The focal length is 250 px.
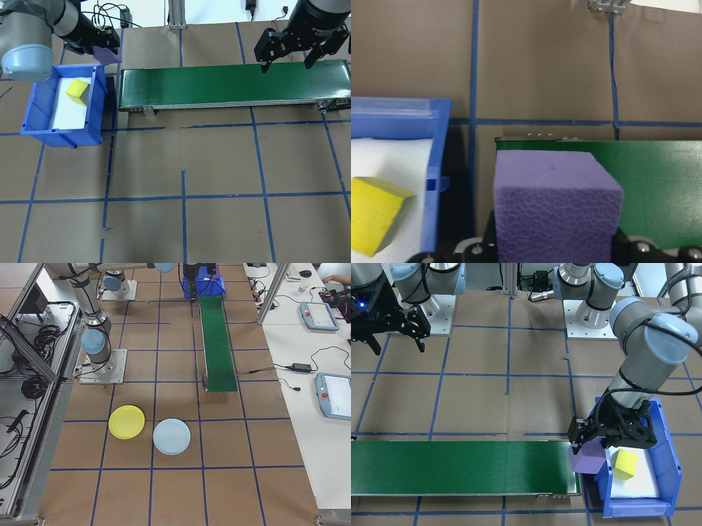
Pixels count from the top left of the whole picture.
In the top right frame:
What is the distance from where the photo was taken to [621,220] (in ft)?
1.135

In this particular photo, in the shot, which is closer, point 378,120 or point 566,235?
point 566,235

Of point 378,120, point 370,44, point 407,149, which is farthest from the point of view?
point 370,44

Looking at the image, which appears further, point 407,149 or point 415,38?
point 415,38

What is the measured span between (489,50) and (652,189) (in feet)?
1.075

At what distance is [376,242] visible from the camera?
0.259m

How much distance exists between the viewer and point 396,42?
0.386 meters

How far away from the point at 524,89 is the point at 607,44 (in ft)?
0.588

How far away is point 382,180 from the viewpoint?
0.321 m

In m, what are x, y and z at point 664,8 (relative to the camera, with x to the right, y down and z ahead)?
(0.268, -0.244, 0.498)

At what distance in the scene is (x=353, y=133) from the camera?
326 millimetres

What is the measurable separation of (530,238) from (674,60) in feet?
1.614

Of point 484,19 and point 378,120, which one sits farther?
point 484,19

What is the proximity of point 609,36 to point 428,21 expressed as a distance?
1.028ft

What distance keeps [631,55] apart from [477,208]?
0.379 m

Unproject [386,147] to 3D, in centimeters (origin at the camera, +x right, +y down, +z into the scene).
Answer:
(-18.8, 2.2, 33.6)

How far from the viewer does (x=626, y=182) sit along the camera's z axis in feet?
1.177

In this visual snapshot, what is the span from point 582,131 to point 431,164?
0.260 metres

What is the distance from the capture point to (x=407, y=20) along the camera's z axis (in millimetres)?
395

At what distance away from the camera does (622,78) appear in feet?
1.492

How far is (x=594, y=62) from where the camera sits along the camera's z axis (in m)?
0.449

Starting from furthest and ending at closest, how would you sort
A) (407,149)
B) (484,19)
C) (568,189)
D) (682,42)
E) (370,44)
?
(682,42)
(484,19)
(370,44)
(407,149)
(568,189)

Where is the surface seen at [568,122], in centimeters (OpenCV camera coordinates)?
(6.5, -1.5, 42.1)
